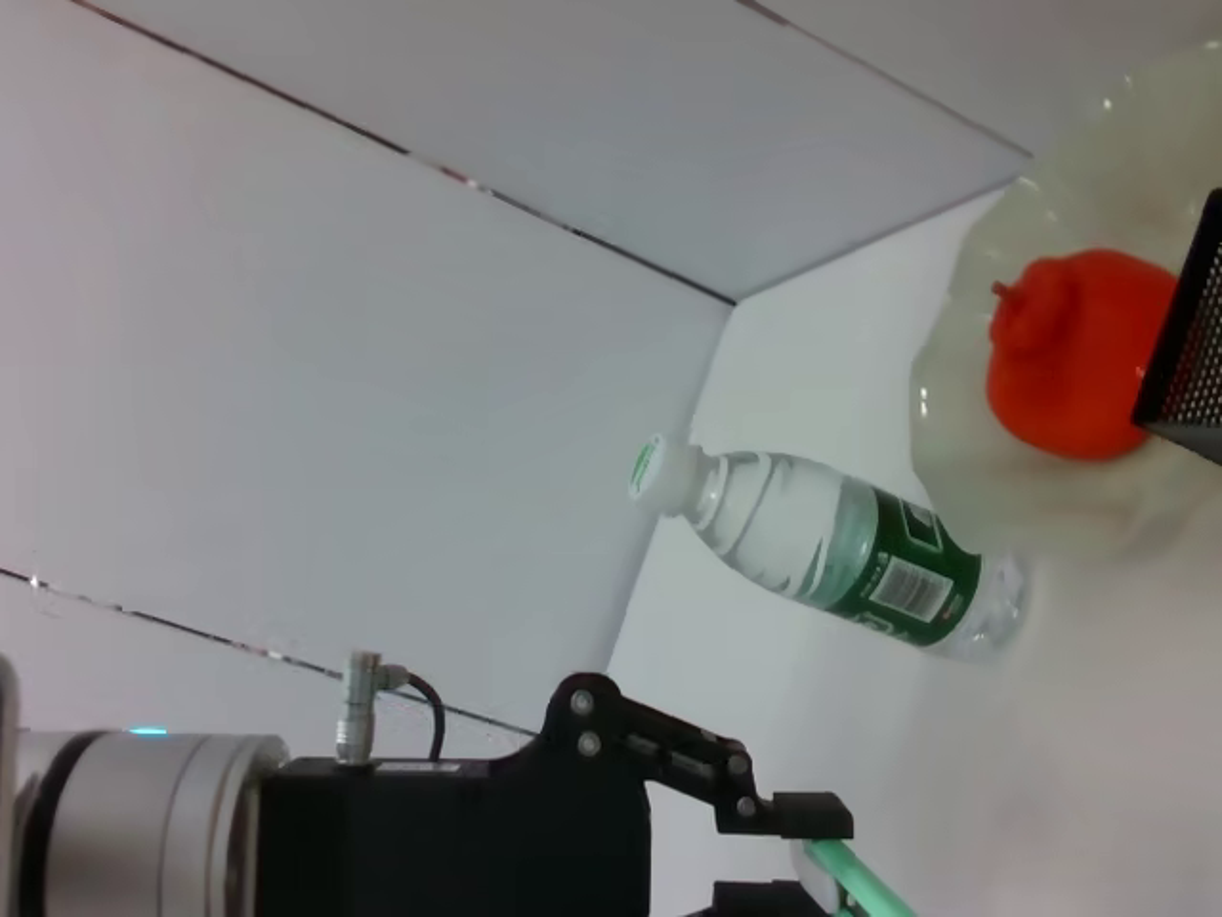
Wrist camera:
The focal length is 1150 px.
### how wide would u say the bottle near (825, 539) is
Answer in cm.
5.7

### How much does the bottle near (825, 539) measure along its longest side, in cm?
18.2

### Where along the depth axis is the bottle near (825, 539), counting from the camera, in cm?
47.7

